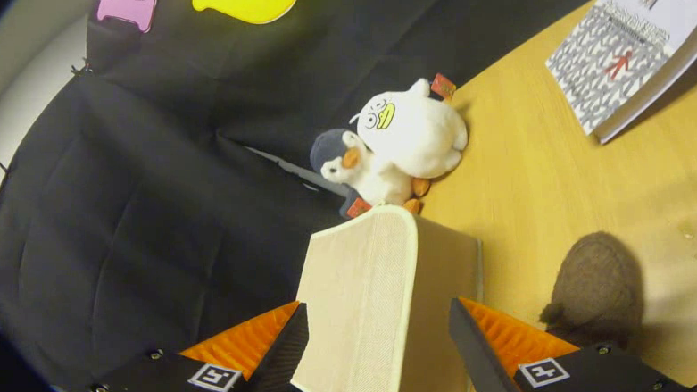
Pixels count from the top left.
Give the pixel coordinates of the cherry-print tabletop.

I can't spot any cherry-print tabletop.

Find the tabletop. Give the pixel, then the depth in cm.

<567, 186>, 29cm

what depth is pixel <563, 218> at
Roughly is fine.

It's about 28cm away.

